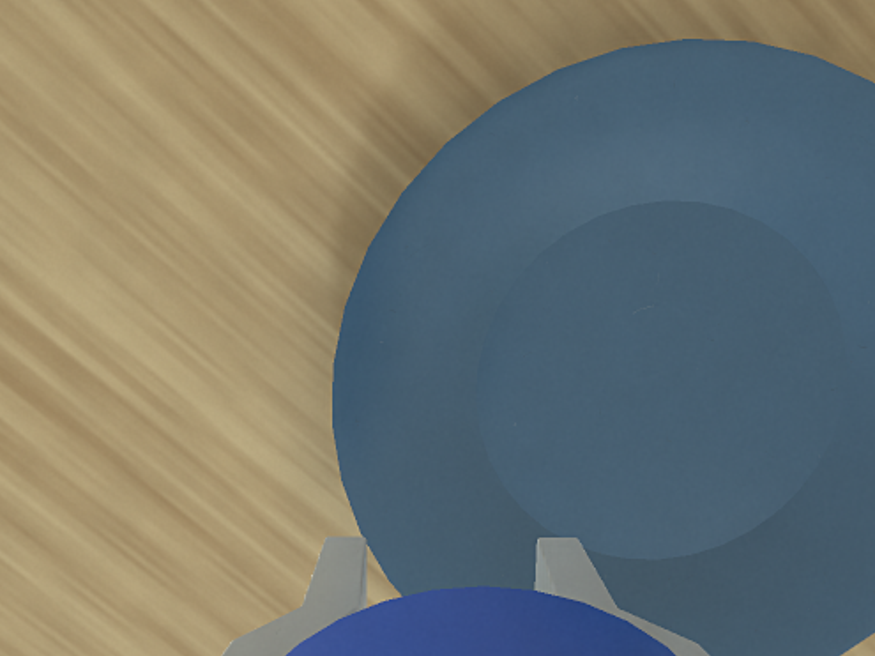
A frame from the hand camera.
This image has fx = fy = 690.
Straight-line distance, gripper fingertips to the plate near (x=672, y=350)? Tell me briefly.
=> Roughly 10.7 centimeters.
Is point (x=269, y=499) left or right of the gripper, and by how much? Tell me briefly.
=> 5.4 centimeters to the left.
How much lateral travel brings the tool tip in line with point (x=858, y=557)? Tell me briefly.
=> Probably 13.5 centimeters to the right.
What move in the plane normal to the approach direction makes the tool tip face point (x=520, y=363) head-on? Answer in a sentence.
=> 2.6 centimeters to the right and 2.3 centimeters up should do it.
